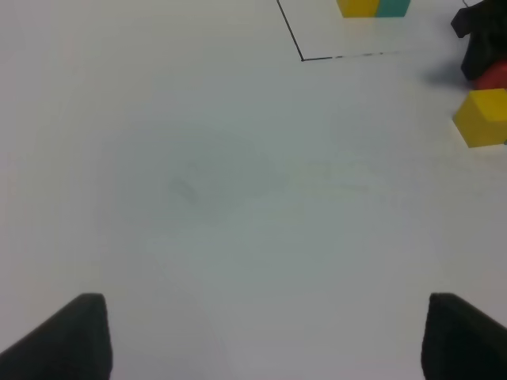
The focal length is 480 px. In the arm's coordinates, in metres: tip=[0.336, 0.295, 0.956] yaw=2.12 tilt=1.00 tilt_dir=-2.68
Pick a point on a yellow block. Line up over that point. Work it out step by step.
Yellow block: at (481, 116)
Going straight down, the gripper lands: below the image
Error right in the image ≈ 0.225 m
Error up in the image ≈ 0.255 m
Image right, in the arm's axes = (cos(yaw), sin(yaw)) = (cos(2.12), sin(2.12)) = (-0.522, 0.853)
Image up, in the arm's axes = (-sin(yaw), cos(yaw)) = (-0.853, -0.522)
Move = error right × image right + error up × image up = 0.225 × (-0.522, 0.853) + 0.255 × (-0.853, -0.522) = (-0.335, 0.059) m
Goal = tip + move = (0.336, 0.295) + (-0.335, 0.059) = (0.001, 0.354) m
Distance to move = √((-0.335)² + 0.059²) = 0.340 m
Lined up before the move (within 0.02 m)? 0.340 ≥ 0.02, so no
